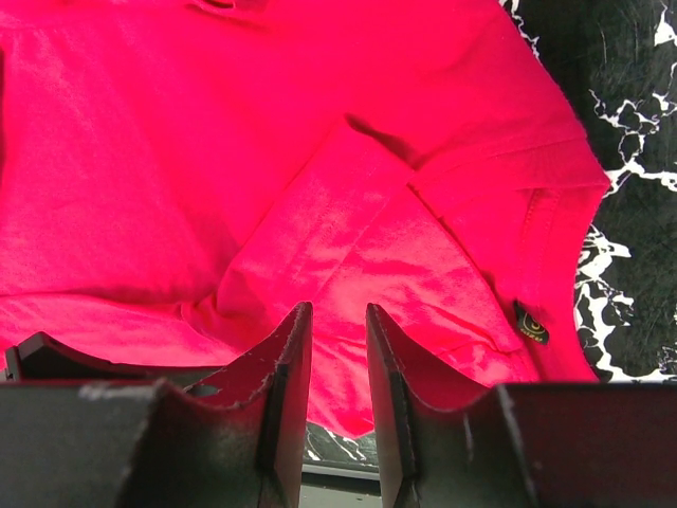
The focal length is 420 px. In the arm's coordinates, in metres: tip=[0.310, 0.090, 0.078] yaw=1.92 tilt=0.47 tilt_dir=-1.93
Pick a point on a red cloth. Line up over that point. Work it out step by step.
Red cloth: pixel (215, 168)
Spot straight below the gripper: (386, 231)
Error right in the picture ≈ -0.094 m
Error up in the picture ≈ 0.020 m
Picture right, in the arm's axes = (cos(yaw), sin(yaw)) = (cos(1.92), sin(1.92)) = (-0.342, 0.940)
Picture up, in the arm's axes = (-sin(yaw), cos(yaw)) = (-0.940, -0.342)
Move = error right · picture right + error up · picture up = -0.094 · (-0.342, 0.940) + 0.020 · (-0.940, -0.342) = (0.013, -0.095) m
Target = tip + move = (0.310, 0.090) + (0.013, -0.095) = (0.323, -0.005) m
Distance to move = √(0.013² + (-0.095)²) = 0.096 m
Lined up before the move (within 0.02 m)? 0.096 ≥ 0.02, so no
